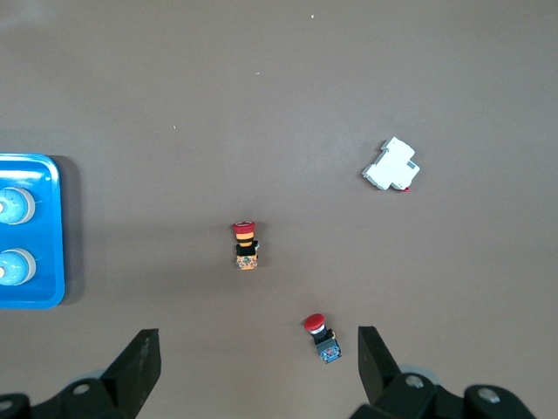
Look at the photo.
### To center the gripper on the white breaker at pixel (x=391, y=165), go left or right?
Going by the photo, right.

### How far does the arm still need to advance before the fingertips are even with the white breaker at pixel (x=391, y=165), in centimeters? Roughly is fine.
Approximately 39 centimeters.

### I'd like to know the vertical offset, gripper frame, from my fingers' line to the white breaker at pixel (x=391, y=165). Give it in centimeters. Roughly is fine.
9 centimeters up relative to the gripper axis.

